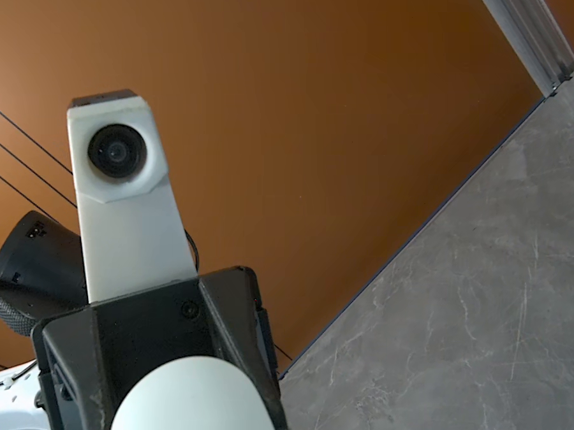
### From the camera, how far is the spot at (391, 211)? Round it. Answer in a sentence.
Its depth is about 31 inches.

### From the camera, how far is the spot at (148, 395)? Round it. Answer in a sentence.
Its depth is about 4 inches.

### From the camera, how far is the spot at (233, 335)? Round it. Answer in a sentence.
Its depth is about 5 inches.

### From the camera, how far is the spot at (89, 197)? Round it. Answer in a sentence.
Its depth is about 6 inches.

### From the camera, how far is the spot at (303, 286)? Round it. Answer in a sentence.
Its depth is about 30 inches.

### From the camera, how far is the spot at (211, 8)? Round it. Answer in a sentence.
Its depth is about 25 inches.

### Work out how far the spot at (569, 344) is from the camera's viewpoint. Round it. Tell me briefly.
Maybe 19 inches.

